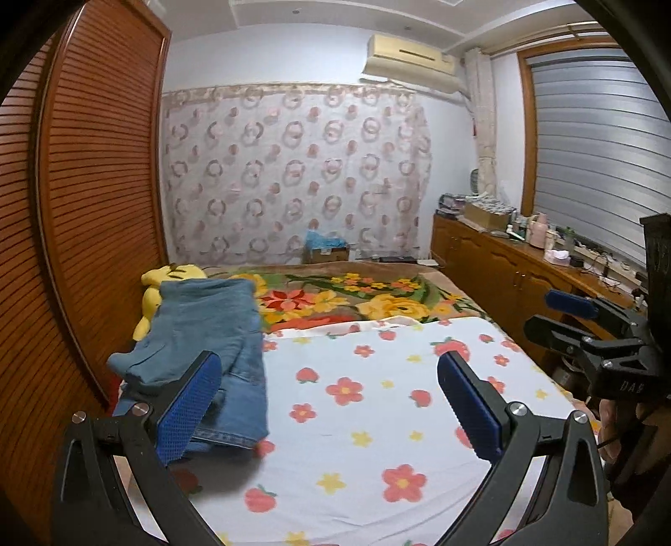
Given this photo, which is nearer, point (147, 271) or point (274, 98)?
point (147, 271)

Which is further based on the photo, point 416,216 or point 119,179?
point 416,216

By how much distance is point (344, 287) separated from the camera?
1320 millimetres

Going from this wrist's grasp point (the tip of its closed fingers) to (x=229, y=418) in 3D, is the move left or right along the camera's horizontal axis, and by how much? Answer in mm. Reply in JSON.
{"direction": "left", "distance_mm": 91}

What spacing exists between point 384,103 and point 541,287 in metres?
1.806

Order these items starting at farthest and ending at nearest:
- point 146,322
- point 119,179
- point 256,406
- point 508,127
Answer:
point 508,127 > point 146,322 > point 119,179 > point 256,406

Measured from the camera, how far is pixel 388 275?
1461mm

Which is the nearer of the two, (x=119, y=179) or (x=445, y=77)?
(x=119, y=179)

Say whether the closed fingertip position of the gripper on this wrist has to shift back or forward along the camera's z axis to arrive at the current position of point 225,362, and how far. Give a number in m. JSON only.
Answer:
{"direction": "forward", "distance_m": 0.121}

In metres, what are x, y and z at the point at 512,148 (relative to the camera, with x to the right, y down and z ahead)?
(1.501, -1.090, 1.523)

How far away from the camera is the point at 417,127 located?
186.3cm

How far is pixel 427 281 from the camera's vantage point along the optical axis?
55.97 inches

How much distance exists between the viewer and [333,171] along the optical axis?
194.1 centimetres

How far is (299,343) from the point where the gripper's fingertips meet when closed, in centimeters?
34.3

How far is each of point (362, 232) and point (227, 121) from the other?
1455 millimetres

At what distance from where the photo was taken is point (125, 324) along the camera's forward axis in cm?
70.8

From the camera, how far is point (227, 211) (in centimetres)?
192.9

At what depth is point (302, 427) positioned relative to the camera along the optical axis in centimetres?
29.5

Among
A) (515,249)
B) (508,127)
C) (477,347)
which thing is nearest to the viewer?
(477,347)

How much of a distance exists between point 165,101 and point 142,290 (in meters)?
1.734

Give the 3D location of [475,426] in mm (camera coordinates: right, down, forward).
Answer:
(50, 50, 68)

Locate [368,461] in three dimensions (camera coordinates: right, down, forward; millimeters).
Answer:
(45, 212, 249)

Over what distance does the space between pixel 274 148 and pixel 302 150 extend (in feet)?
0.718

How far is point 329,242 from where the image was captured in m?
2.048

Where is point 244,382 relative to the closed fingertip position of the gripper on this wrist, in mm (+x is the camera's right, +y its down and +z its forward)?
(-87, 69, 109)

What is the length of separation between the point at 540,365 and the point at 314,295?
4.553 feet

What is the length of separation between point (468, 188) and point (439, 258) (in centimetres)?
76.8
